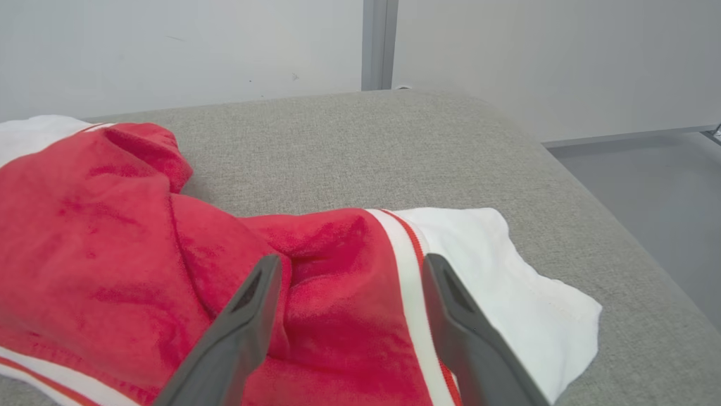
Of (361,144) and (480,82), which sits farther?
(480,82)

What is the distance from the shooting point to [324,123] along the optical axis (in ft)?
1.019

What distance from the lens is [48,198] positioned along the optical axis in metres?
0.159

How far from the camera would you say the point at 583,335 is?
0.183 metres

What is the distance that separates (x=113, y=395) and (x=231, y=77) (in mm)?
430

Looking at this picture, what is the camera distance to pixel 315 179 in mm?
254

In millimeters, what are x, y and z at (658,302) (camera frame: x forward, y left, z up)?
(208, -177, -59)

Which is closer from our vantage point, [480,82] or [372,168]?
[372,168]

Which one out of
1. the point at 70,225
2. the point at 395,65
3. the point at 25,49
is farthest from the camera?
the point at 395,65

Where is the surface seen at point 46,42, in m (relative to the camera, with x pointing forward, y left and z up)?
(0.382, 0.375, 0.193)

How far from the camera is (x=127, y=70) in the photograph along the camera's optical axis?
1.409 ft

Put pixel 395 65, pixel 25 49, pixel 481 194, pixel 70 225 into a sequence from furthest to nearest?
pixel 395 65 → pixel 25 49 → pixel 481 194 → pixel 70 225

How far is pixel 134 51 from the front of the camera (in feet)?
1.374

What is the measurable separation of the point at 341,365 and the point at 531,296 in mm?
111

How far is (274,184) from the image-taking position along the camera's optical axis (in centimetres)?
24.8

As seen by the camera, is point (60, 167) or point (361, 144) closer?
point (60, 167)

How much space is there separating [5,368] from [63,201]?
0.268 ft

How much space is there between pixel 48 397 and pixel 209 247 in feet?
0.346

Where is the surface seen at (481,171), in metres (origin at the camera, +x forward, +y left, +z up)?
(0.276, -0.094, 0.024)

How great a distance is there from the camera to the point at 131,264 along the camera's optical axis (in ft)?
0.463

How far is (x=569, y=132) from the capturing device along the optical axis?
799 millimetres

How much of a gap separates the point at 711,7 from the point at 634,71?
178mm

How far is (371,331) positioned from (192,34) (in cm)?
44.7
